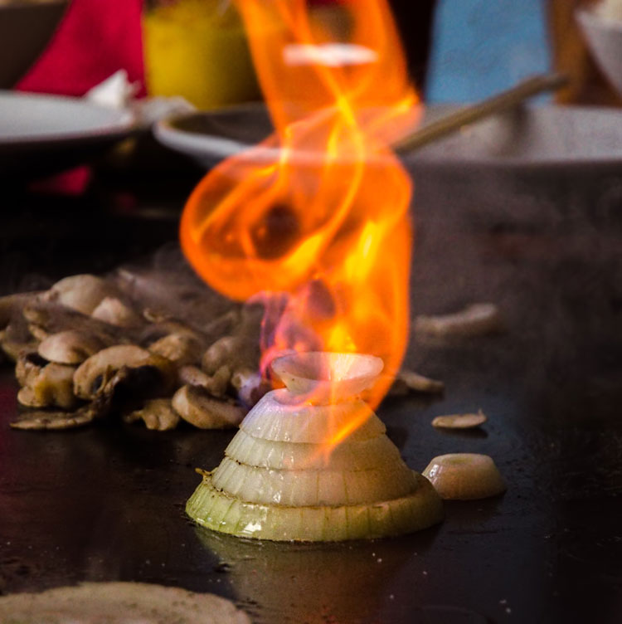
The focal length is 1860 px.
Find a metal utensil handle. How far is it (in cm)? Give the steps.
Location: (482, 109)
Opposite edges: (394, 148), (565, 75)
Size in pixels = sqrt((565 - 394)^2 + (148 - 75)^2) = 186 px
Real size: about 10.8 cm
Depth = focal length * real size / size in pixels = 1860 * 10.8 / 186 = 108.0 cm
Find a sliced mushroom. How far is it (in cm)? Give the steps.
Location: (132, 374)
Opposite edges: (74, 375), (174, 369)
Size in pixels = sqrt((174 - 74)^2 + (375 - 369)^2) = 100 px
Real size: about 4.0 cm
Depth = focal length * real size / size in pixels = 1860 * 4.0 / 100 = 74.4 cm
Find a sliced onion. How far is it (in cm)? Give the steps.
Location: (315, 518)
Opposite edges: (191, 515), (442, 515)
Size in pixels = 442 - 191 = 251 px
Real size: about 8.4 cm
Depth = focal length * real size / size in pixels = 1860 * 8.4 / 251 = 62.2 cm
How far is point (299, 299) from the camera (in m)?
0.795
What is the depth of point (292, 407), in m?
0.640
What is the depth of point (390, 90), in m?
1.185
